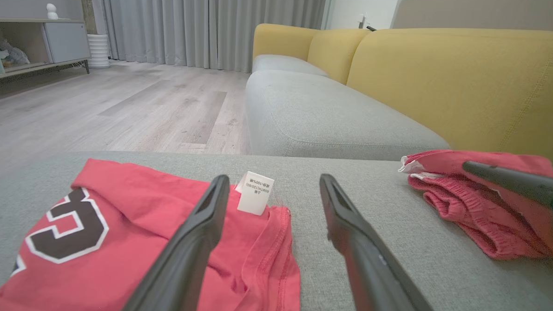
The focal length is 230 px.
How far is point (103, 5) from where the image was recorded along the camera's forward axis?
2836mm

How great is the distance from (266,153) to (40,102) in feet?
5.846

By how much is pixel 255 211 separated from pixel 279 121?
0.494 meters

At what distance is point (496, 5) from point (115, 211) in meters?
1.436

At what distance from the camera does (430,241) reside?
0.755ft

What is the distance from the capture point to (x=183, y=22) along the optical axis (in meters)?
3.048

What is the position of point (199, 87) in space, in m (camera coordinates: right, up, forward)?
(-0.767, 0.673, 2.259)

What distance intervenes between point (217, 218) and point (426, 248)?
231 millimetres

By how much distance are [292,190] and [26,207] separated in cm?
29.2

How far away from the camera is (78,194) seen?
16.7 centimetres

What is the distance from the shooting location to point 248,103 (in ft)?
3.863

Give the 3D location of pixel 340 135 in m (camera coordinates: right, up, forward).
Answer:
(0.168, 0.053, 0.596)

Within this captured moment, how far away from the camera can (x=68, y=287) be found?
0.362ft

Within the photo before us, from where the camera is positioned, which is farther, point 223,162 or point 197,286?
point 223,162

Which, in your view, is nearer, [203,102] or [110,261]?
[110,261]

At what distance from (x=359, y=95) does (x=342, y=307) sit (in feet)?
3.245

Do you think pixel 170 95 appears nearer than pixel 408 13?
No

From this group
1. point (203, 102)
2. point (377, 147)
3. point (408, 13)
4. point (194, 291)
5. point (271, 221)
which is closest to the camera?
point (194, 291)

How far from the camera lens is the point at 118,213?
166mm

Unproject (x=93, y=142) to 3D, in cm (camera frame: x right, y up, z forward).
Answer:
(-89.0, 6.6, 107.0)

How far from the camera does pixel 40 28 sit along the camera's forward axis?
166.7cm

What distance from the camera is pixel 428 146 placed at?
0.642m

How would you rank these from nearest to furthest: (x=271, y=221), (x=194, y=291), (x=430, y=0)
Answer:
(x=194, y=291) < (x=271, y=221) < (x=430, y=0)
